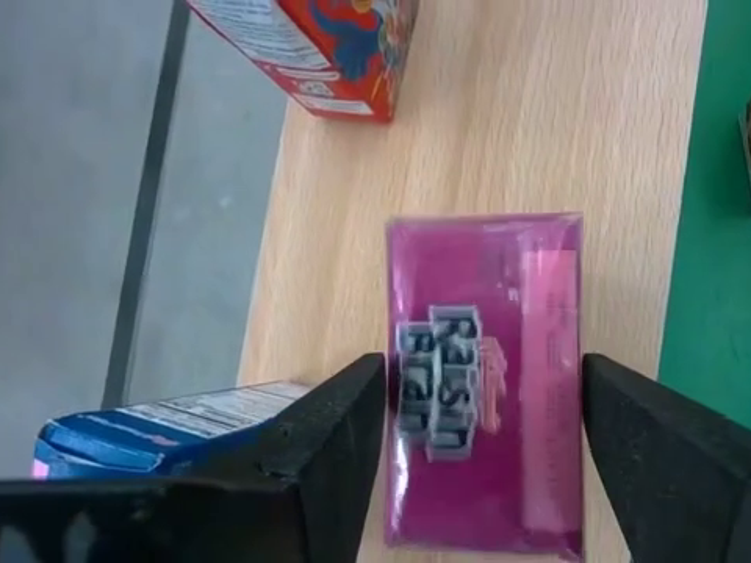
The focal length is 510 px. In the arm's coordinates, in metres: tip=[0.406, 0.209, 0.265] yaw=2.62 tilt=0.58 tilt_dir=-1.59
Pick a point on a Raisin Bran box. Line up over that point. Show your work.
Raisin Bran box: at (484, 380)
Going straight down, the gripper lands at: (484, 374)
Gap right in the picture: about 0.002 m
Gap up in the picture: about -0.001 m
Picture right, in the arm's axes = (cos(yaw), sin(yaw)) = (cos(2.62), sin(2.62)) = (-0.867, 0.498)
Picture up, in the arm's axes = (-sin(yaw), cos(yaw)) = (-0.498, -0.867)
Move = gap right * picture right + gap up * picture up = 0.002 * (-0.867, 0.498) + (-0.001) * (-0.498, -0.867) = (-0.001, 0.002) m
New position = tip + move = (0.406, 0.209) + (-0.001, 0.002) = (0.405, 0.211) m
Distance to move = sqrt((-0.001)^2 + 0.002^2) = 0.002 m
Lined up before moving (within 0.02 m)? 0.002 < 0.02, so yes
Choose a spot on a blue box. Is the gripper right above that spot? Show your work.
Blue box: at (169, 426)
Going straight down, the gripper lands at: (484, 374)
Gap right in the picture: about -0.096 m
Gap up in the picture: about -0.016 m
Picture right, in the arm's axes = (cos(yaw), sin(yaw)) = (cos(2.62), sin(2.62)) = (-0.867, 0.498)
Picture up, in the arm's axes = (-sin(yaw), cos(yaw)) = (-0.498, -0.867)
Move = gap right * picture right + gap up * picture up = -0.096 * (-0.867, 0.498) + (-0.016) * (-0.498, -0.867) = (0.091, -0.034) m
New position = tip + move = (0.406, 0.209) + (0.091, -0.034) = (0.497, 0.175) m
Distance to move = sqrt(0.091^2 + (-0.034)^2) = 0.097 m
Lined up (within 0.02 m)? 0.097 >= 0.02, so no
